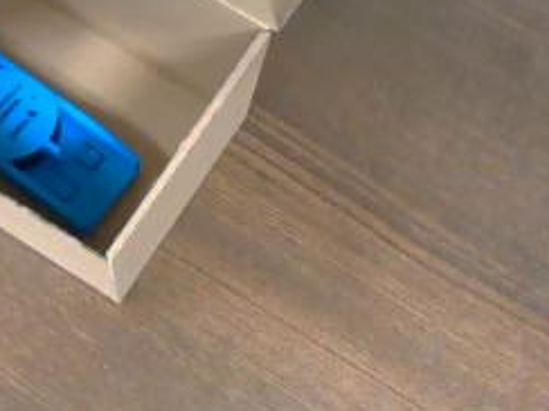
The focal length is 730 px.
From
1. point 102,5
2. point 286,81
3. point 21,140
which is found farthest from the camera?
point 286,81

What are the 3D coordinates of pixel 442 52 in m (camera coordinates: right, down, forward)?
(0.106, -0.098, 0.473)

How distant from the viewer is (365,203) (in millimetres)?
434

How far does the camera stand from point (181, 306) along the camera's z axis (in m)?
0.399

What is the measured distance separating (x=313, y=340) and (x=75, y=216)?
0.479 feet

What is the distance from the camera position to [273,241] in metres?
0.418

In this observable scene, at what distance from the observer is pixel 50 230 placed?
31.1 cm

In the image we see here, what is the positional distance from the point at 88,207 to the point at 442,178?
20.9 cm

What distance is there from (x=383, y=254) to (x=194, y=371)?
0.127 meters

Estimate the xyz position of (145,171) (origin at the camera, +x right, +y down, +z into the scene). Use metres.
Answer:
(-0.075, -0.019, 0.418)

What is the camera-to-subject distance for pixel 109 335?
388mm

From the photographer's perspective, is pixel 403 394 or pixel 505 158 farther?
pixel 505 158

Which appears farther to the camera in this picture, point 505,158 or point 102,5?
point 505,158

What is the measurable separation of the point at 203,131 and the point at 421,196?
16.9cm

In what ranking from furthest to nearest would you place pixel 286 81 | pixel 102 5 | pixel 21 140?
pixel 286 81 > pixel 102 5 > pixel 21 140

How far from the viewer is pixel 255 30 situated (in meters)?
0.351

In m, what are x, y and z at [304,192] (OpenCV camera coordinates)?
(0.017, -0.008, 0.430)

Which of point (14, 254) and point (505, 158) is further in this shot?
point (505, 158)

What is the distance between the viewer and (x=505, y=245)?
0.441 metres

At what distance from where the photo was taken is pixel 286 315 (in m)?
0.407

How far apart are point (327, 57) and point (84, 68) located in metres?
0.150

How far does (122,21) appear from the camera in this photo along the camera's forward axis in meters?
0.412

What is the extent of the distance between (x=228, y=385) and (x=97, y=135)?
0.503ft
